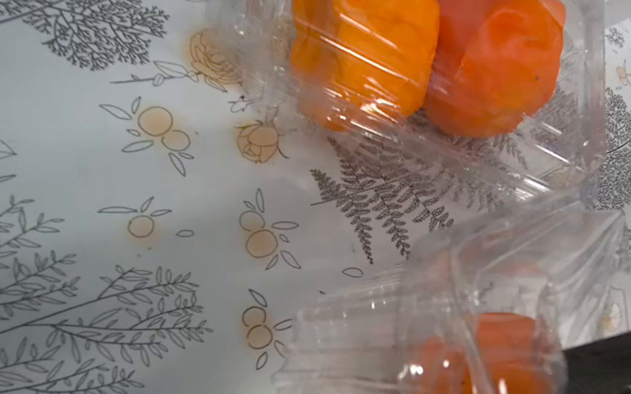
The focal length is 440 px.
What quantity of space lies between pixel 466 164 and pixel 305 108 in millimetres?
95

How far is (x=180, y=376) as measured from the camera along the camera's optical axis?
17.6 centimetres

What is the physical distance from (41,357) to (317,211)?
108 mm

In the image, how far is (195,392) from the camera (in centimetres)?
17.5

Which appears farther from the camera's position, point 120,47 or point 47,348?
point 120,47

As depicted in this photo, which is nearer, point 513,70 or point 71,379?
point 71,379

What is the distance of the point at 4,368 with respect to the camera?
167mm

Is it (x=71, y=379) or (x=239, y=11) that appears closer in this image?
(x=71, y=379)

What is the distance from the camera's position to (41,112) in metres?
0.199

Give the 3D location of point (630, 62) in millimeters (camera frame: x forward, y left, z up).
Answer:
(327, -254, 107)

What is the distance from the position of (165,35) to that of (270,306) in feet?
0.382

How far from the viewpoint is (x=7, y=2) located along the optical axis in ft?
0.694

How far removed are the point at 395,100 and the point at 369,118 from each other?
0.013 metres

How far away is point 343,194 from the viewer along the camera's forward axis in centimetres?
21.9

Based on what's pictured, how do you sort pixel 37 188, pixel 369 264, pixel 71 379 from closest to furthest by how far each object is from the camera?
1. pixel 71 379
2. pixel 37 188
3. pixel 369 264

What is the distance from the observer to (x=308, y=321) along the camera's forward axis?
19.3 cm

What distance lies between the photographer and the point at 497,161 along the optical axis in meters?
0.252

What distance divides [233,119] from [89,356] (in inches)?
4.05

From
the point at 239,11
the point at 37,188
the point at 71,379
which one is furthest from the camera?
the point at 239,11

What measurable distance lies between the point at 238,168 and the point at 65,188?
0.193ft

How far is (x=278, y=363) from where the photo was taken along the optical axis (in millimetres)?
185

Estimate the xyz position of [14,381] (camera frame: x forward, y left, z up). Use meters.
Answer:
(0.166, 0.092, -0.056)

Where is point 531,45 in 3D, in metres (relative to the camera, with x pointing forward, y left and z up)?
(0.192, -0.096, 0.064)
